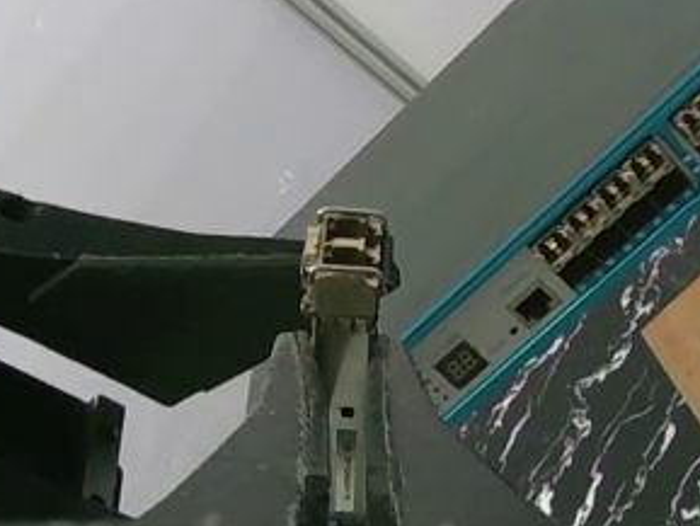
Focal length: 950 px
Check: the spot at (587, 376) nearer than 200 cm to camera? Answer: yes
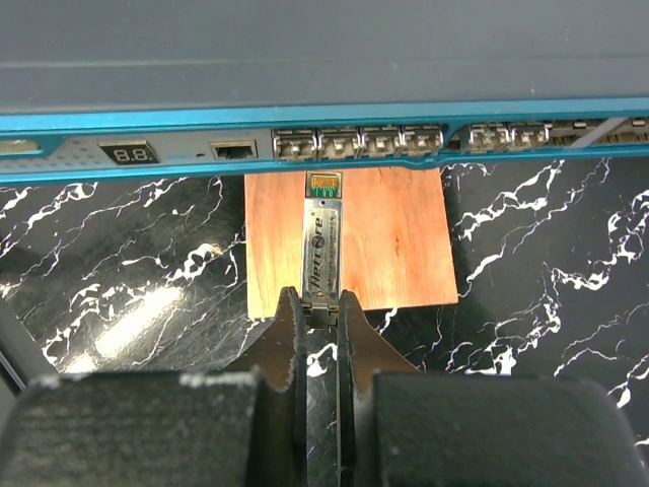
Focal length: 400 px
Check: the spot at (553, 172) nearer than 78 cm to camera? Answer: yes
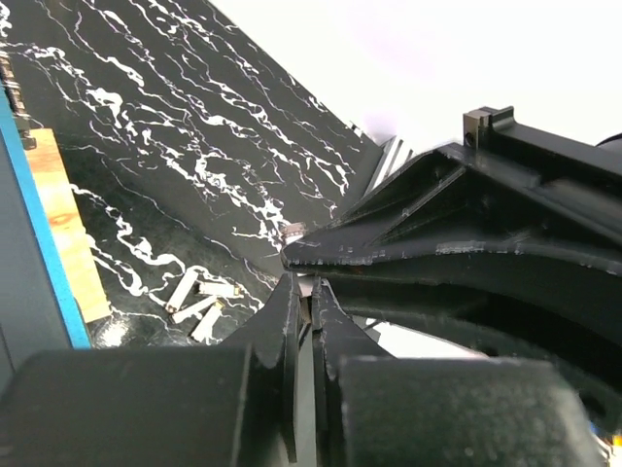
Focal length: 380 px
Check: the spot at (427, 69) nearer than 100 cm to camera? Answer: yes
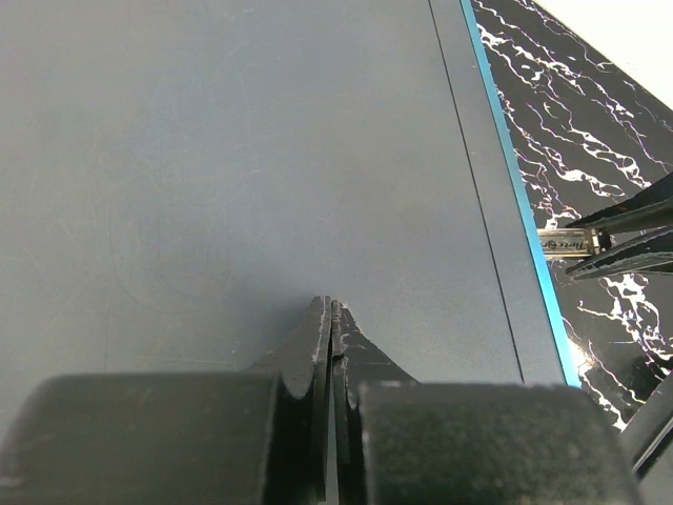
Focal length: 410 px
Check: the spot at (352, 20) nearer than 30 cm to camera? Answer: yes
